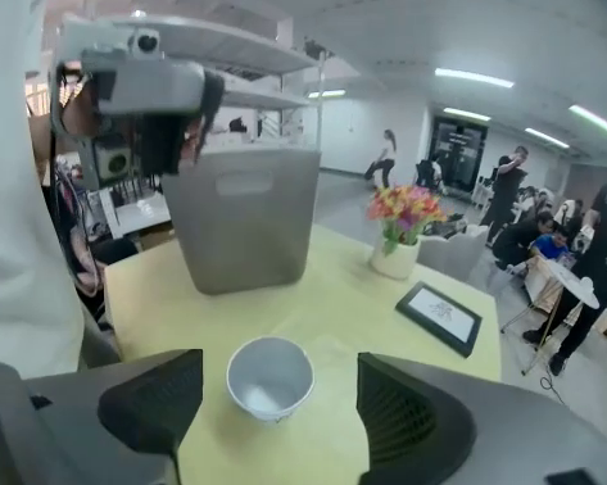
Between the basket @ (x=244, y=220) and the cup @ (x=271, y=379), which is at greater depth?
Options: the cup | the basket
the basket
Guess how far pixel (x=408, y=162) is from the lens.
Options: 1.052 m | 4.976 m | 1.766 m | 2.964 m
4.976 m
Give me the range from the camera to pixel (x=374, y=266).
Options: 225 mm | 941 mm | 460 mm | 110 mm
460 mm
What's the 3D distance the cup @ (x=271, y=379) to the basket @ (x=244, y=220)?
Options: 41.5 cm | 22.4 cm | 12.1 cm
22.4 cm
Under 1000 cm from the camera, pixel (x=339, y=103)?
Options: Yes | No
Yes
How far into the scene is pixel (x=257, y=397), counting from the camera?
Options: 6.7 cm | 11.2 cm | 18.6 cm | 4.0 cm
18.6 cm
